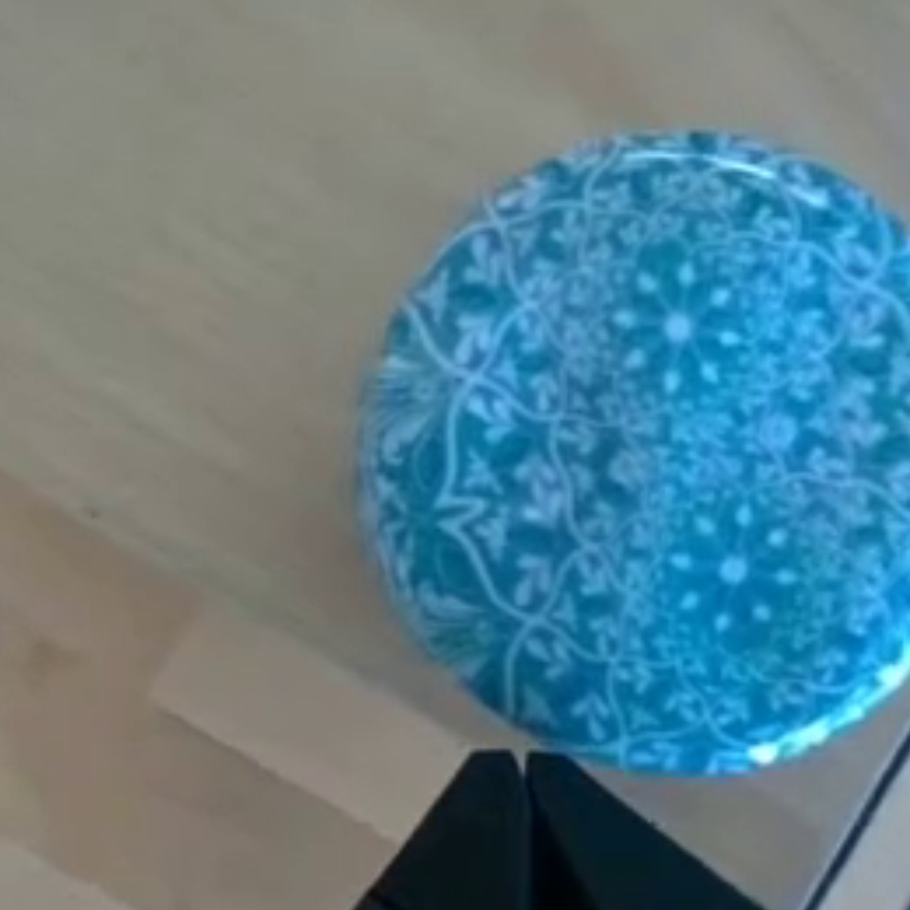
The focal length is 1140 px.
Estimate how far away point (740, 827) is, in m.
0.150
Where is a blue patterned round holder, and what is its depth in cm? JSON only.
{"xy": [680, 439], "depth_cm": 10.7}
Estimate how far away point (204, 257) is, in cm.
14.1
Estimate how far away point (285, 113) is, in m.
0.141
